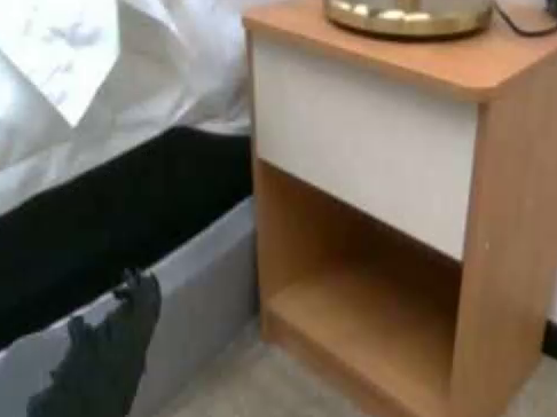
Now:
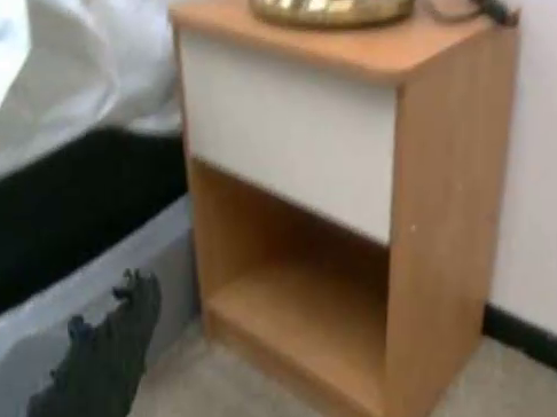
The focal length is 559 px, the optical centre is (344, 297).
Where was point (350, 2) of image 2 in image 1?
[427, 13]
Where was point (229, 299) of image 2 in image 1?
[288, 302]
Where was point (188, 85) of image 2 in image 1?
[259, 88]
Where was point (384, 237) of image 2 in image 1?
[456, 253]
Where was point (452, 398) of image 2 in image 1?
[511, 416]
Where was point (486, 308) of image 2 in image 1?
[547, 326]
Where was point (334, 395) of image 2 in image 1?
[393, 406]
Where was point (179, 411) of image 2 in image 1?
[238, 411]
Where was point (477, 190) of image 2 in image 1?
[547, 207]
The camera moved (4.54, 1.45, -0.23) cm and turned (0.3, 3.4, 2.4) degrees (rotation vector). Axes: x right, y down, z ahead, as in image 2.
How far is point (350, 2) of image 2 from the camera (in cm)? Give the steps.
In image 1: (427, 13)
Lens distortion: small, but non-square pixels can throw off triangulation
Estimated depth ≈ 69.4 cm
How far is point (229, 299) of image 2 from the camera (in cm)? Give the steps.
In image 1: (288, 302)
Lens distortion: small
With the camera's turn undone = (288, 302) rotated by (-0.3, -3.4, -2.4) degrees = (255, 308)
Disparity in x = 255 − 229 = 26 px
Pixels from centre = 255 − 344 = -89 px
Depth = (focal length × move right − pixels from centre × move ahead) ÷ disparity = (559 × 4.54 − (-89) × (-0.23)) ÷ 26 = (2537.86 − 20.47) ÷ 26 = 2517.39 ÷ 26 = 96.8 cm
